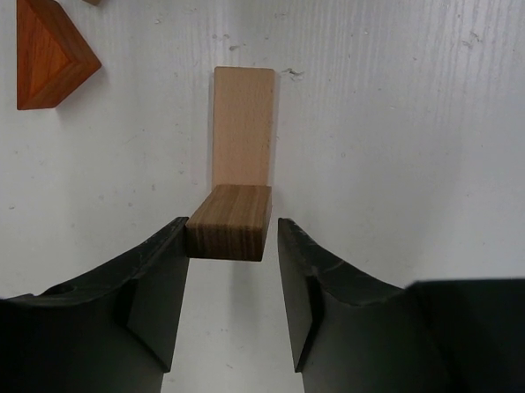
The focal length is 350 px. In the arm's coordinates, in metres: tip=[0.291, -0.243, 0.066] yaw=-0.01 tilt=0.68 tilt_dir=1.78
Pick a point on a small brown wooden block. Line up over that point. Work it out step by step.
Small brown wooden block: at (57, 60)
Where the gripper would land: (231, 224)
Offset right in the picture ≈ -0.090 m
Offset up in the picture ≈ 0.073 m
Picture right, in the arm's axes = (cos(yaw), sin(yaw)) = (cos(-0.01), sin(-0.01)) = (1.000, -0.010)
Picture up, in the arm's axes = (-sin(yaw), cos(yaw)) = (0.010, 1.000)
Move = offset right * picture right + offset up * picture up = -0.090 * (1.000, -0.010) + 0.073 * (0.010, 1.000) = (-0.089, 0.074) m
Target = tip + move = (0.291, -0.243) + (-0.089, 0.074) = (0.202, -0.169) m
Length of the move = sqrt((-0.089)^2 + 0.074^2) = 0.116 m
Lined up already (within 0.02 m)? 0.116 >= 0.02, so no
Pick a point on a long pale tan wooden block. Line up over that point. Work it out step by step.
Long pale tan wooden block: at (243, 91)
Where the gripper would land: (231, 224)
Offset right in the picture ≈ -0.001 m
Offset up in the picture ≈ 0.057 m
Picture right, in the arm's axes = (cos(yaw), sin(yaw)) = (cos(-0.01), sin(-0.01)) = (1.000, -0.010)
Picture up, in the arm's axes = (-sin(yaw), cos(yaw)) = (0.010, 1.000)
Move = offset right * picture right + offset up * picture up = -0.001 * (1.000, -0.010) + 0.057 * (0.010, 1.000) = (0.000, 0.057) m
Target = tip + move = (0.291, -0.243) + (0.000, 0.057) = (0.291, -0.186) m
Length of the move = sqrt(0.000^2 + 0.057^2) = 0.057 m
Lined up already (within 0.02 m)? 0.057 >= 0.02, so no
